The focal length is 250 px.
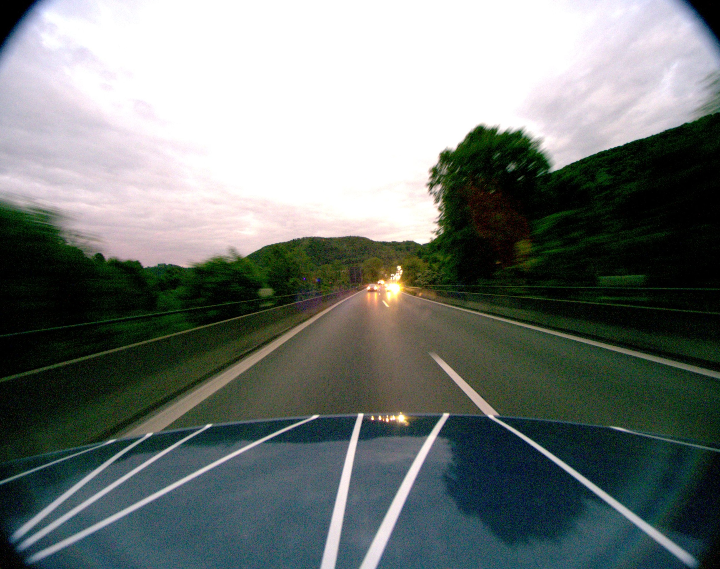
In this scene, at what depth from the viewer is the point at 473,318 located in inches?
423

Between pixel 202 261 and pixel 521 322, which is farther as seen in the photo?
pixel 202 261

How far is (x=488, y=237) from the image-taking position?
940 inches

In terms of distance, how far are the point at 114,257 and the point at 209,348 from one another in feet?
127

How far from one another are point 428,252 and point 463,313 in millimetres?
21109

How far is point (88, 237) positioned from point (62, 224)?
105 centimetres

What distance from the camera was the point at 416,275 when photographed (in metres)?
49.7

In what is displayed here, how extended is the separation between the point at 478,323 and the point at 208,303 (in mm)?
14784

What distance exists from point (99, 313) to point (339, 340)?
12349mm

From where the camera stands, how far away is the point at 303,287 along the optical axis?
61569 mm

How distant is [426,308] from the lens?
1550 centimetres

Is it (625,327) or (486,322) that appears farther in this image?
(486,322)

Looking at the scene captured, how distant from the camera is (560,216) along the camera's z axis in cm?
1186

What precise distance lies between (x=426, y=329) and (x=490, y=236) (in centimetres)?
2060

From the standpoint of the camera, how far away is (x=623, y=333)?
5531 millimetres

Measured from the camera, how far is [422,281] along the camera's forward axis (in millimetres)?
45771

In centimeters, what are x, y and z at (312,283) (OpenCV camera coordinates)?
(-1106, -85, 5655)

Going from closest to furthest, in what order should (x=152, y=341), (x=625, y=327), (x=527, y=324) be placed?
1. (x=625, y=327)
2. (x=527, y=324)
3. (x=152, y=341)

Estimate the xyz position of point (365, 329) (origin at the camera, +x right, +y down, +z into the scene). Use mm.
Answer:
(161, 1509, 9108)

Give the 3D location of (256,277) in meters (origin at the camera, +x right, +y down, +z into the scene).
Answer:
(-7.21, -0.65, 17.37)

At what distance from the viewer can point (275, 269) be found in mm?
63017

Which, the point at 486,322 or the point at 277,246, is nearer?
the point at 486,322

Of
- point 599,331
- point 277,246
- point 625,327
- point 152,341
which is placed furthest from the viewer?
point 277,246
